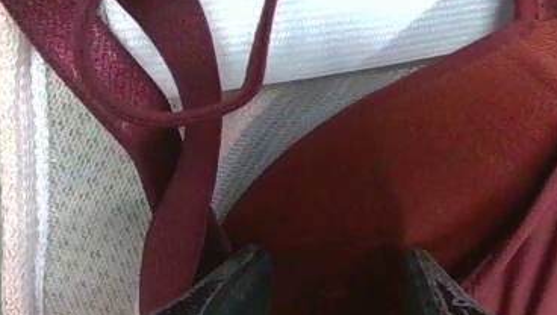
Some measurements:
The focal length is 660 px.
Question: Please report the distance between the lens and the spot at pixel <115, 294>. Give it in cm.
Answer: 14.7 cm

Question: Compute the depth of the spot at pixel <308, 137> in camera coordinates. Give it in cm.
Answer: 14.4 cm

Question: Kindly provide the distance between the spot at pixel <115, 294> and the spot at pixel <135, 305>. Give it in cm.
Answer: 0.6 cm

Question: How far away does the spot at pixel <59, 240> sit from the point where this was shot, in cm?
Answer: 13.8 cm

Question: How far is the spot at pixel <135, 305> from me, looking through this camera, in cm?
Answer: 15.0 cm

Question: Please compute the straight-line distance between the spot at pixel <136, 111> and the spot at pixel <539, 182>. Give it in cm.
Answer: 9.7 cm

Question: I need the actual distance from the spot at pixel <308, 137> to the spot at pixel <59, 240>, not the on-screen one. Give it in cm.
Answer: 5.5 cm

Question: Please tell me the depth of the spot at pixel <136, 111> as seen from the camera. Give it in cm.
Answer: 12.2 cm

